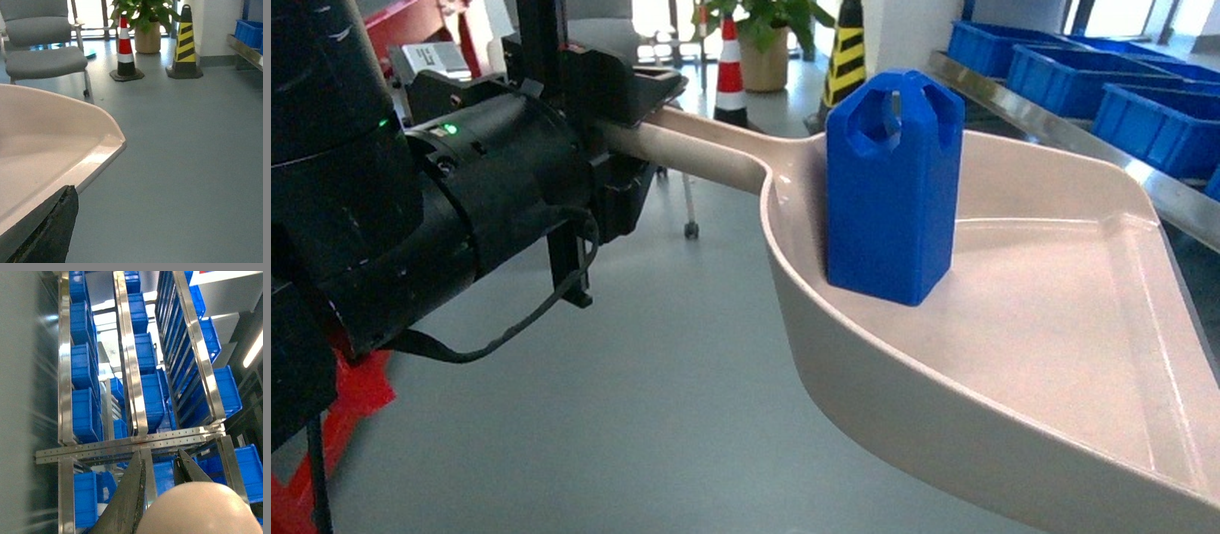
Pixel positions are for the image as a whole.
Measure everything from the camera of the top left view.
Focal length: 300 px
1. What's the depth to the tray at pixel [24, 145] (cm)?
Looks like 28.1 cm.
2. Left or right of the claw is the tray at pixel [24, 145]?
I'd say left.
